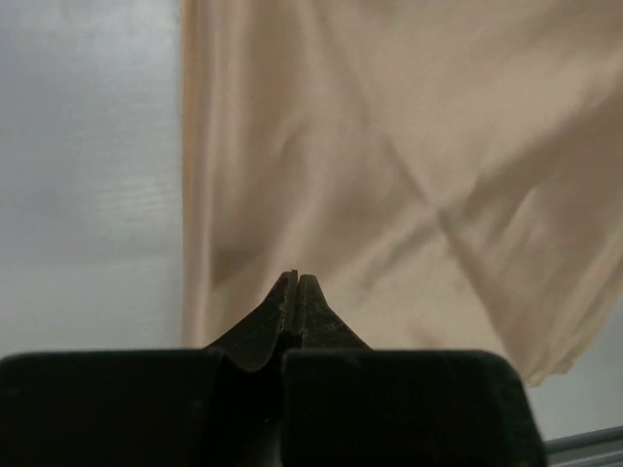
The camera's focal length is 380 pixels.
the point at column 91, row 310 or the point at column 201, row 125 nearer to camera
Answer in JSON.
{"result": "point at column 201, row 125"}

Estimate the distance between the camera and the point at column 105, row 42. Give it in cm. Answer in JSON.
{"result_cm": 12.9}

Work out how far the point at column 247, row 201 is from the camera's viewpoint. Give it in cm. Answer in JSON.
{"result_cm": 16.1}

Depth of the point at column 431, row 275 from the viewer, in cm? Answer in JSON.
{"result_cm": 19.3}

